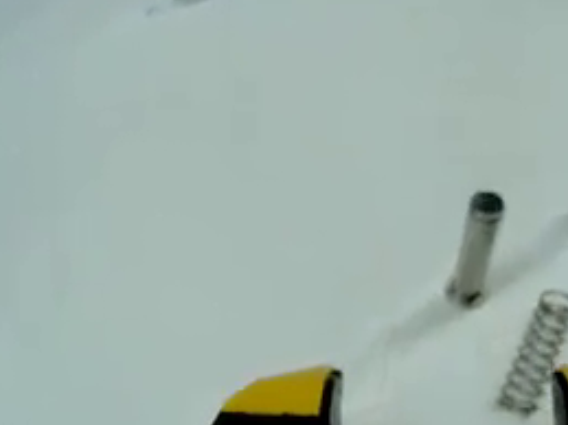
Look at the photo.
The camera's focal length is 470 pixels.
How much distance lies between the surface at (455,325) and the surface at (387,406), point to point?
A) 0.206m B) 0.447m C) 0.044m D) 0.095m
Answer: C) 0.044m
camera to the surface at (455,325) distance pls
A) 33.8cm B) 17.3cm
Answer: B) 17.3cm
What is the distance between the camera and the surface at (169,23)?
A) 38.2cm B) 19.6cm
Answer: A) 38.2cm
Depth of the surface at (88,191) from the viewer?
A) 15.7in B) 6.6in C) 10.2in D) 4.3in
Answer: C) 10.2in
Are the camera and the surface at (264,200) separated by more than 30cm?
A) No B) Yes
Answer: A) No
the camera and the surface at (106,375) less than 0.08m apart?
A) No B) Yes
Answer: A) No
